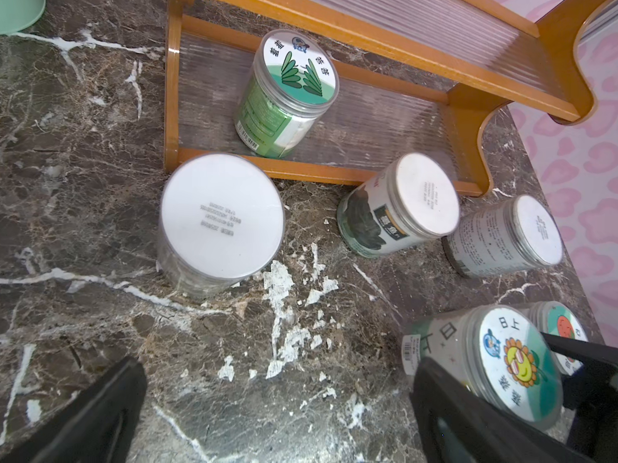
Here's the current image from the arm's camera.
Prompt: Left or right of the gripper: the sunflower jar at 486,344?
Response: Right.

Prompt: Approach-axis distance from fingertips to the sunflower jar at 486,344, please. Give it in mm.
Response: 86 millimetres.

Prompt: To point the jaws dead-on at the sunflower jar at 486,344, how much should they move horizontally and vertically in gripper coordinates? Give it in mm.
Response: 162 millimetres to the right, 93 millimetres down.

